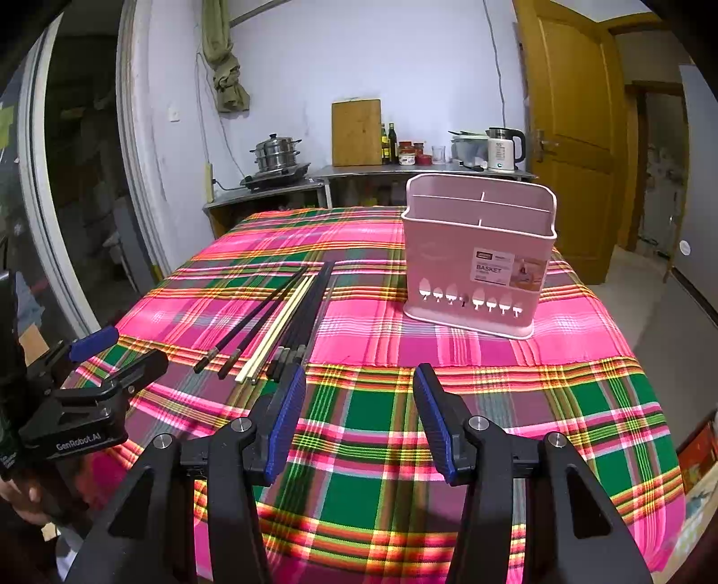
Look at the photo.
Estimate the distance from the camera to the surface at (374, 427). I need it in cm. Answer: Around 18.9 cm
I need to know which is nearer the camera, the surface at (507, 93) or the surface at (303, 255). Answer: The surface at (303, 255)
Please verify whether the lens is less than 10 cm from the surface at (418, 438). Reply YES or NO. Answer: NO
